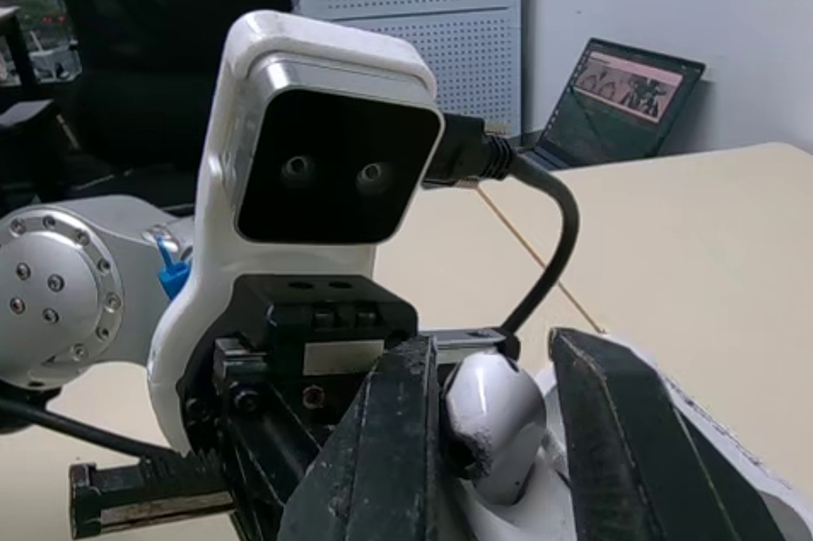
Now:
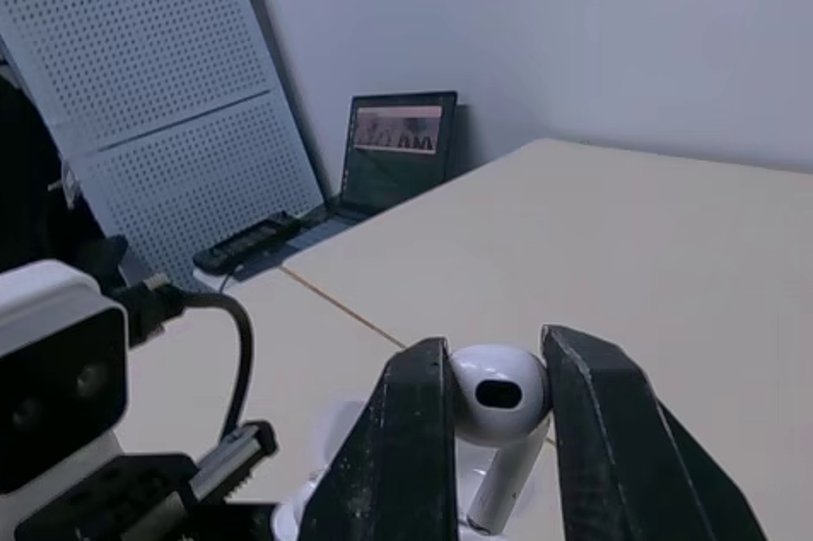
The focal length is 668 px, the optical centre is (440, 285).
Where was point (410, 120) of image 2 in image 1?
[642, 80]
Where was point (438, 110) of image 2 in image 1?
[677, 78]
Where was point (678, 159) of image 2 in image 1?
out of view
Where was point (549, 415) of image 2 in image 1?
on the gripper
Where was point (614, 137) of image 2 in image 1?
out of view
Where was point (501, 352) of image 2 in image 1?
moved
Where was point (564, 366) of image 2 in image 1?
on the gripper
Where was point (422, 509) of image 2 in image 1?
on the gripper
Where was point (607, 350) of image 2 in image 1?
on the gripper
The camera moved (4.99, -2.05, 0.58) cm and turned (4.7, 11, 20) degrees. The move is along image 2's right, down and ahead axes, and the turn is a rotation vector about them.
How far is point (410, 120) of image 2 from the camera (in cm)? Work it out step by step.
Match in image 1: (642, 80)
Lens distortion: small
With the camera's turn undone = (642, 80) rotated by (-4.7, -11, -20) degrees = (440, 111)
Parallax in x = 440 - 410 = 30 px
Pixels from centre = 440 - 440 = 0 px
Depth = (focal length · move right - pixels from centre · move ahead) / parallax = (668 · 4.99 - 0 · 0.58) / 30 = (3333.32 - 0) / 30 = 3333.32 / 30 = 111.1 cm
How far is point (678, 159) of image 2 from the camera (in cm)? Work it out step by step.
Match in image 1: out of view, so can't triangulate
Depth by eye ≈ 75.0 cm
